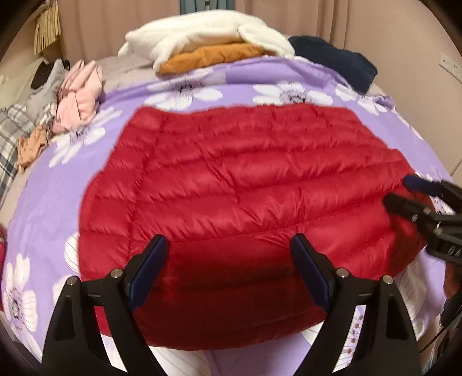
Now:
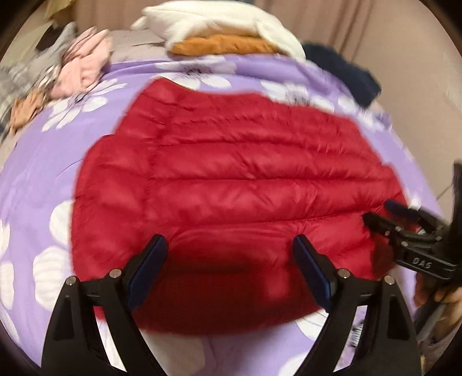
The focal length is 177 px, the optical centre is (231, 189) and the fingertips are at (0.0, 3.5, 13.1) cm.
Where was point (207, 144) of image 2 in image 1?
[187, 165]
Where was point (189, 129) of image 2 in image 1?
[171, 153]
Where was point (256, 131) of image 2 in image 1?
[233, 144]
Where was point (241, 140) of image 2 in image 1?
[219, 156]
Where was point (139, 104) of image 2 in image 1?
[126, 136]
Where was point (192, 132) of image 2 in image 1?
[173, 155]
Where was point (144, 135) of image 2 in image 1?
[131, 164]
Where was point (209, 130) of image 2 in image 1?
[189, 150]
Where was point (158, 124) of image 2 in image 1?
[143, 152]
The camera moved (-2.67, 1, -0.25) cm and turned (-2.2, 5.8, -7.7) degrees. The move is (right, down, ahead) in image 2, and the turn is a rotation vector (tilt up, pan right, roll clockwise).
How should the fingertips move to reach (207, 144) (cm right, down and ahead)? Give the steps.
In image 1: (187, 165)
Lens distortion: small
With the camera's turn undone = (187, 165) rotated by (2.2, -5.8, 7.7) degrees = (171, 150)
Parallax in x = 171 − 207 = -36 px
Pixels from centre = 171 − 231 = -60 px
Depth = (focal length × move right − pixels from centre × move ahead) ÷ parallax = (177 × (-2.67) − (-60) × (-0.25)) ÷ (-36) = (-472.59 − 15) ÷ (-36) = -487.59 ÷ (-36) = 13.5 cm
Right of the camera = (x − centre x) × depth ÷ focal length = (207 − 231) × 13.5 ÷ 177 = -1.8 cm
Down from the camera = (y − centre y) × depth ÷ focal length = (144 − 189) × 13.5 ÷ 177 = -3.4 cm
From the fingertips = (right, down, depth) − fingertips = (-1.8, -3.4, 13.5) − (0.0, 3.5, 13.1) = (-1.8, -6.9, 0.4) cm
Between the fingers? no
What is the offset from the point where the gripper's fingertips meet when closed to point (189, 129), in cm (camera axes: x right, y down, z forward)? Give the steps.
In image 1: (171, 153)
Lens distortion: small
With the camera's turn undone = (171, 153) rotated by (2.2, -5.8, 7.7) degrees = (156, 135)
Parallax in x = 156 − 189 = -33 px
Pixels from centre = 156 − 231 = -75 px
Depth = (focal length × move right − pixels from centre × move ahead) ÷ parallax = (177 × (-2.67) − (-75) × (-0.25)) ÷ (-33) = (-472.59 − 18.75) ÷ (-33) = -491.34 ÷ (-33) = 14.9 cm
Right of the camera ≈ -3.7 cm
Down from the camera ≈ -5.3 cm
From the fingertips = (right, down, depth) − fingertips = (-3.7, -5.3, 14.9) − (0.0, 3.5, 13.1) = (-3.7, -8.8, 1.8) cm
Between the fingers? no
